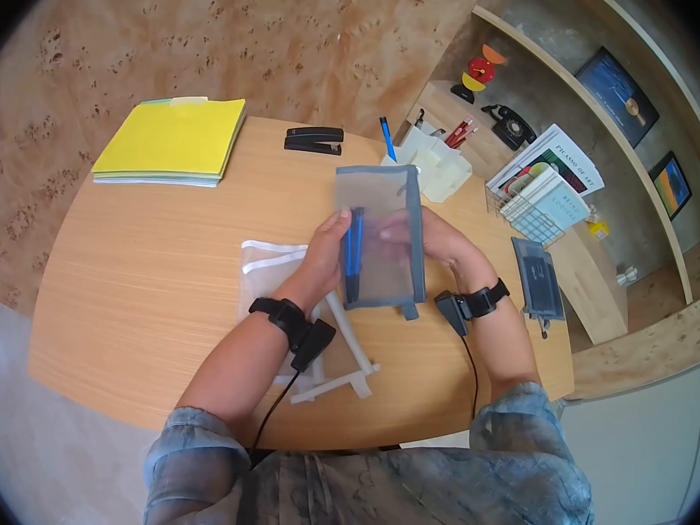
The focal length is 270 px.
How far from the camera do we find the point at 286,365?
32.9 centimetres

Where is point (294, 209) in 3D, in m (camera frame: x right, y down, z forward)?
(-0.101, -0.098, 0.482)

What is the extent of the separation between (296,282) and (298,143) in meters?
0.325

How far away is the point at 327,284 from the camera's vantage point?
35.8 cm

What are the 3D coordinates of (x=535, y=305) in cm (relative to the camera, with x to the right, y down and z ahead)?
(44.3, 9.7, 52.5)

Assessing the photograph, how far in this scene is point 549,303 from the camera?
21.16 inches

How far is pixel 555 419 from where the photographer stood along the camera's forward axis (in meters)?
0.206

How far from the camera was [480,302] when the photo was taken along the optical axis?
33.8cm

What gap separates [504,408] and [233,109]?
68.5 centimetres

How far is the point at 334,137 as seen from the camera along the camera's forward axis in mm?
501

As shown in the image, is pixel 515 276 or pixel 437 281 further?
pixel 515 276

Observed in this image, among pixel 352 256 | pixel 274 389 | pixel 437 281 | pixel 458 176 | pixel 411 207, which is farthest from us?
pixel 458 176

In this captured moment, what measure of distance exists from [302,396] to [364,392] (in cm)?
8.1

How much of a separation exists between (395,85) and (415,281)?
106.8cm

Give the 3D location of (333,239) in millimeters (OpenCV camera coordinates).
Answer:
(-22, -30, 353)

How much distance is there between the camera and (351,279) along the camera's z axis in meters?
0.394

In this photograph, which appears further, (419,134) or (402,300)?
(419,134)

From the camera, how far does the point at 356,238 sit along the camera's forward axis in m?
0.388

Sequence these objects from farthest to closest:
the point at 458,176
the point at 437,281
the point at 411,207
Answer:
1. the point at 458,176
2. the point at 437,281
3. the point at 411,207

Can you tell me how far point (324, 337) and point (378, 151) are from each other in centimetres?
43.2

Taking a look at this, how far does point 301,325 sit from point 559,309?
657 millimetres

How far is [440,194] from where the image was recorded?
1.823 feet

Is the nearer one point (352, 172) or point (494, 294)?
point (494, 294)
